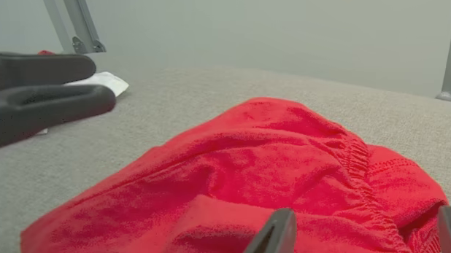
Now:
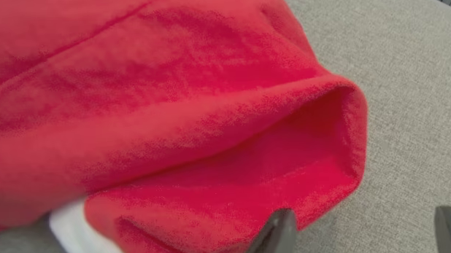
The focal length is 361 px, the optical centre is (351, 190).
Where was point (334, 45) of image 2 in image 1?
[422, 135]
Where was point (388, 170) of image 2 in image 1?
out of view
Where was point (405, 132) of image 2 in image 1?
out of view
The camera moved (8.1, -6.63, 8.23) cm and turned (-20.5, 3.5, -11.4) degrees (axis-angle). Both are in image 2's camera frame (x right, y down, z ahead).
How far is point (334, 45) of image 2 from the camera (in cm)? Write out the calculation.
Same point in image 1: (422, 135)
Lens distortion: small
Corrected for the turn = (422, 135) rotated by (20.5, -3.5, 11.4) degrees = (431, 7)
Disparity in x = 431 - 334 = 97 px
Pixels from centre = 431 - 351 = 80 px
Depth = (focal length · move right - pixels from centre · move ahead) / disparity = (361 · 8.1 - 80 · 8.23) / 97 = (2924.1 - 658.4) / 97 = 2265.7 / 97 = 23.4 cm
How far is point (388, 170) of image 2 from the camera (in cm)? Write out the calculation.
Same point in image 1: out of view, so can't triangulate
Depth ≈ 19.3 cm
